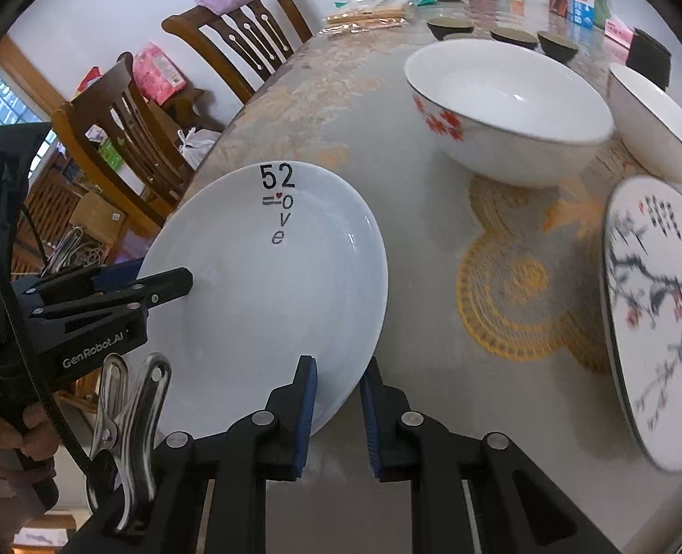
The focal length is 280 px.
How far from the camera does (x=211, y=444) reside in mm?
65

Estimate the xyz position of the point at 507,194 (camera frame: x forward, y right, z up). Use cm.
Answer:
(14.7, 10.2, 5.2)

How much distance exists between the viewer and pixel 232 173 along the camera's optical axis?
17.1 centimetres

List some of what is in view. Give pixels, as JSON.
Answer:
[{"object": "oval plate", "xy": [650, 315]}]

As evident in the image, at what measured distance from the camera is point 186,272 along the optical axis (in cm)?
16.6

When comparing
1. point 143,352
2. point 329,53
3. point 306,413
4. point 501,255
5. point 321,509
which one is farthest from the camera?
point 329,53

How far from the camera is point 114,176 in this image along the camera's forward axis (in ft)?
1.274

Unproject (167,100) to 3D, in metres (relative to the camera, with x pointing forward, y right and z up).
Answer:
(1.079, -0.919, 0.963)

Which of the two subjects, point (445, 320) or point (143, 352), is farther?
point (143, 352)

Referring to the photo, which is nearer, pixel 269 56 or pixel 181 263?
pixel 181 263

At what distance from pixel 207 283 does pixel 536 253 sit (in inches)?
7.90

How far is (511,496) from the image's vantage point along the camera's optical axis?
0.041m

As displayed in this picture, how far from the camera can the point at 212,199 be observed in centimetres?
17.6

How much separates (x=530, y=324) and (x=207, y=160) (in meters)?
0.309

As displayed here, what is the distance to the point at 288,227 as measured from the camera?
0.164m

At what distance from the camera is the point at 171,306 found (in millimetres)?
169

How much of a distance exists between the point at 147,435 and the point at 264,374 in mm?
84

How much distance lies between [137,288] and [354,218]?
121 millimetres
